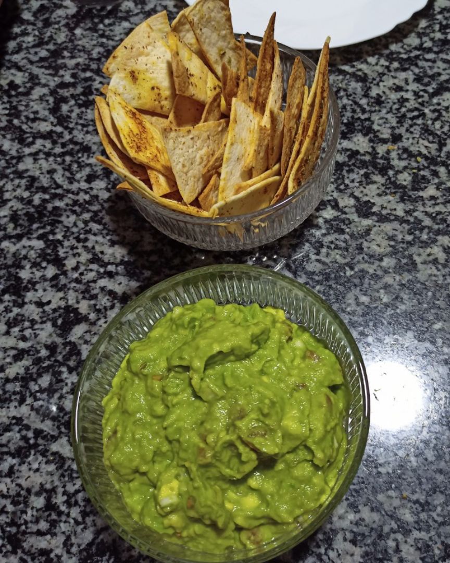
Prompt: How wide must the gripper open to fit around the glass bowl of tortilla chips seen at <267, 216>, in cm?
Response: It's about 10.7 centimetres across.

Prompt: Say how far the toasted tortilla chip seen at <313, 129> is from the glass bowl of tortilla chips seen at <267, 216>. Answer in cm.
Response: Close to 5.1 centimetres.

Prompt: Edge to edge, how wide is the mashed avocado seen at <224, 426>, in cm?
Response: 11.7 centimetres, roughly.

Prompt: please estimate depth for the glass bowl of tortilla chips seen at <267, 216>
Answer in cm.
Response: Roughly 44.9 centimetres.

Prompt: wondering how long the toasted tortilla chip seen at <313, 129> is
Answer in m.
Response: I'd guess 0.081 metres.

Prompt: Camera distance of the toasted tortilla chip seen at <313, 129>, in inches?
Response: Maybe 17.5 inches.

